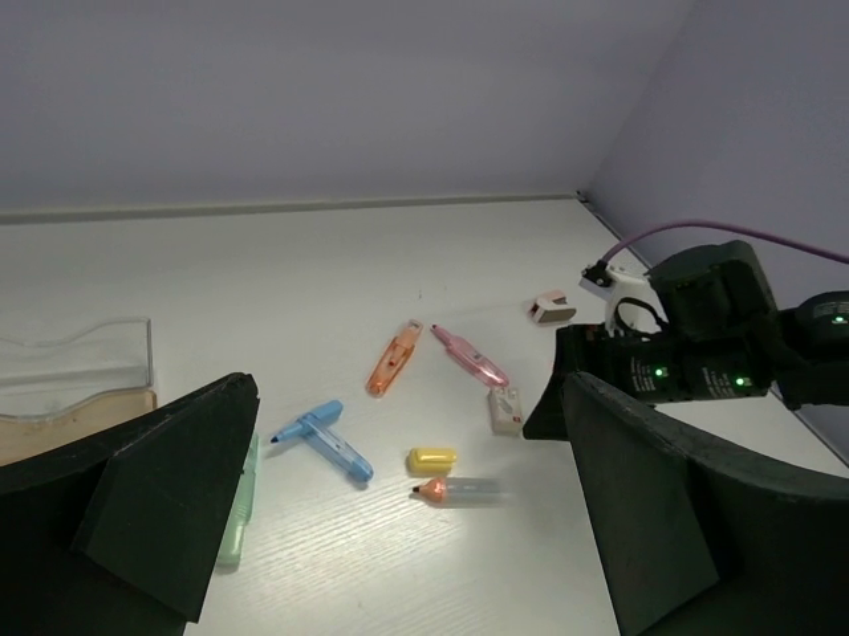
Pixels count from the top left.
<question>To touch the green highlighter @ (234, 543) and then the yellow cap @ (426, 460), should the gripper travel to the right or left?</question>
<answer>right</answer>
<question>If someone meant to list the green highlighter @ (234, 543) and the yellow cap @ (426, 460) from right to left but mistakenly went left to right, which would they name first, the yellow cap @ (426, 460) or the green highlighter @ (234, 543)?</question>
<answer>the green highlighter</answer>
